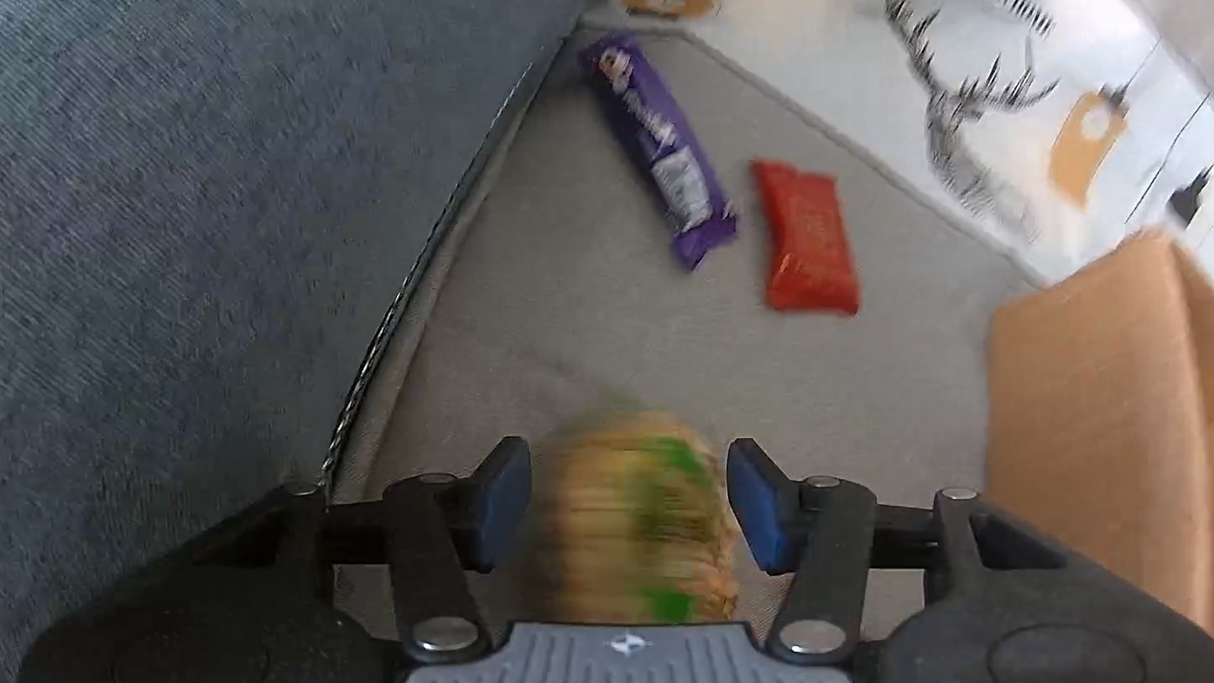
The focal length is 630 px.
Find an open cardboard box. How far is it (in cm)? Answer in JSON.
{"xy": [1130, 413], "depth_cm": 21.4}
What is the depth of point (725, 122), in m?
0.308
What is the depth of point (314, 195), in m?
0.094
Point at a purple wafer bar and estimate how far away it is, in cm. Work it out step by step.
Pixel: (656, 144)
Endpoints: (631, 161), (692, 130)
Size in the image = √((692 - 631)² + (161 - 130)²) = 68 px
Actual size ≈ 3.0 cm
Distance = focal length · actual size / size in the image = 630 · 3.0 / 68 = 27.8 cm
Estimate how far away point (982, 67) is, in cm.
43.2
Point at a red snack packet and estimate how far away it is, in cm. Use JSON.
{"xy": [807, 237], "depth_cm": 28.3}
